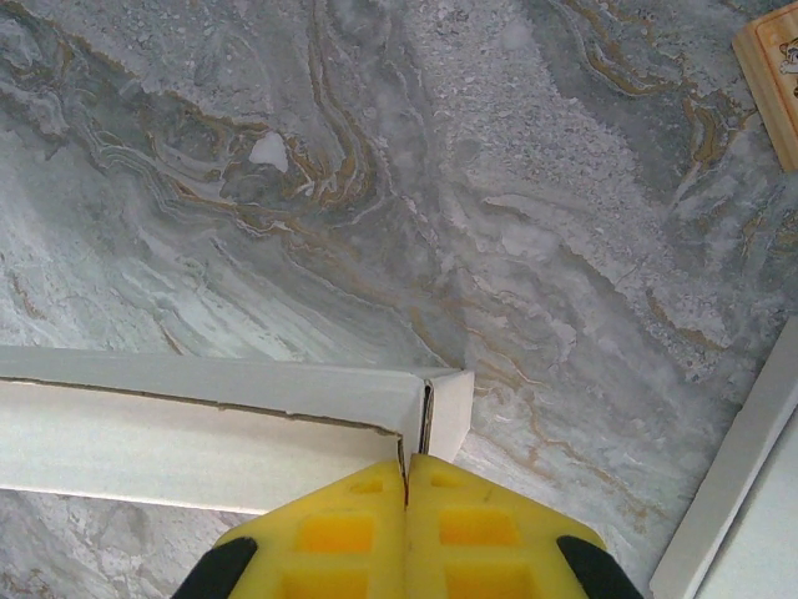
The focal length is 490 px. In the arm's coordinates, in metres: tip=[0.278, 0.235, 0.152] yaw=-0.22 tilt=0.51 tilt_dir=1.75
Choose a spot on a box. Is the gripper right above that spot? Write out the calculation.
Box: pixel (187, 431)
Going straight down, the gripper lands at: (465, 385)
Error right in the picture ≈ -0.047 m
Error up in the picture ≈ 0.009 m, after correcting for the viewing angle (in raw pixels, the point is below the landing spot)
Picture right, in the arm's axes = (cos(yaw), sin(yaw)) = (cos(-0.22), sin(-0.22)) = (0.976, -0.218)
Picture up, in the arm's axes = (-sin(yaw), cos(yaw)) = (0.218, 0.976)
Move = error right × picture right + error up × picture up = -0.047 × (0.976, -0.218) + 0.009 × (0.218, 0.976) = (-0.044, 0.019) m
Target = tip + move = (0.278, 0.235) + (-0.044, 0.019) = (0.234, 0.254) m
Length of the move = √((-0.044)² + 0.019²) = 0.048 m
Lined up (within 0.02 m)? 0.048 ≥ 0.02, so no
